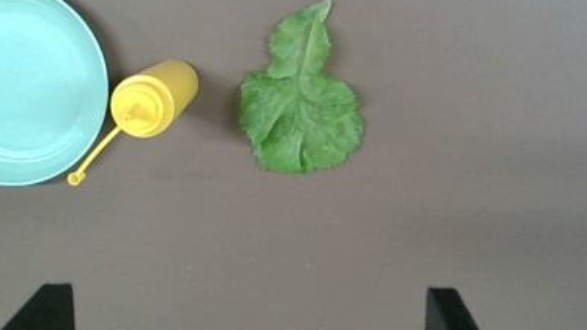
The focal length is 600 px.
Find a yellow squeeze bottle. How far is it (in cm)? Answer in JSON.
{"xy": [152, 96], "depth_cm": 43.7}
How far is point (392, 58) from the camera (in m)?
0.58
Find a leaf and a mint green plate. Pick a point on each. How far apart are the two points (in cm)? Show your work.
Leaf: pixel (299, 118), depth ≈ 57.8 cm
Mint green plate: pixel (3, 65), depth ≈ 58.3 cm
Offset across the image ≈ 29.3 cm
Depth offset = 58.3 - 57.8 = 0.5 cm
Total distance = √(offset across the image² + depth offset²) = √(29.3² + 0.5²) = 29.3 cm
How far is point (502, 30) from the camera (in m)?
0.57
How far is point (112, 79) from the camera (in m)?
0.59
